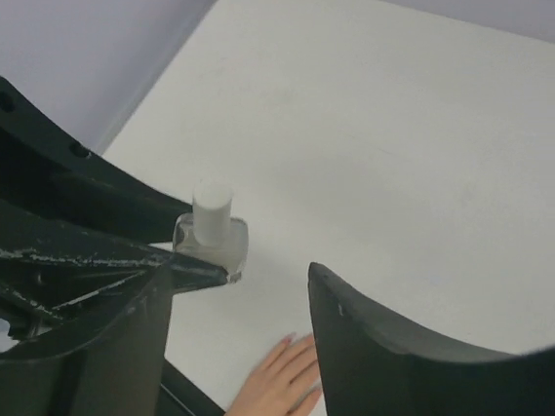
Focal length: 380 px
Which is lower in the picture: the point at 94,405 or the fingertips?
In the picture, the point at 94,405 appears lower than the fingertips.

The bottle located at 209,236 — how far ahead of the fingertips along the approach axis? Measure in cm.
2.1 centimeters forward.

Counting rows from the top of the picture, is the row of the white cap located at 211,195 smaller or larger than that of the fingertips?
The row number is smaller for the white cap located at 211,195.

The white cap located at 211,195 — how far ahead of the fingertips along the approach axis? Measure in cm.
2.5 centimeters forward.

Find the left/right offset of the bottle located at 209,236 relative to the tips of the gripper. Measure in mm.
Just about 14 millimeters left.

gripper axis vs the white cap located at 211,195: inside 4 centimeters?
Yes.

